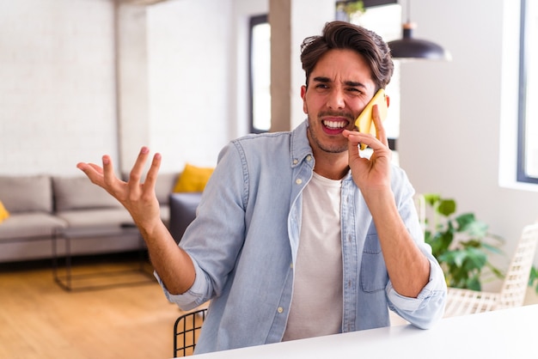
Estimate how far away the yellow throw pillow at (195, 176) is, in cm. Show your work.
Edge pixels: (173, 192), (213, 168)
Actual size ≈ 44.4 cm
Size in pixels = √((213 - 173)² + (192 - 168)²) = 47 px
Focal length ≈ 710 px
Distance from the camera = focal length × actual size / size in pixels = 710 × 44.4 / 47 = 670.7 cm
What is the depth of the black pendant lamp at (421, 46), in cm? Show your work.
Edge pixels: (390, 54), (451, 55)
Actual size ≈ 30.3 cm
Size in pixels = √((451 - 390)² + (55 - 54)²) = 61 px
Distance from the camera = focal length × actual size / size in pixels = 710 × 30.3 / 61 = 352.7 cm
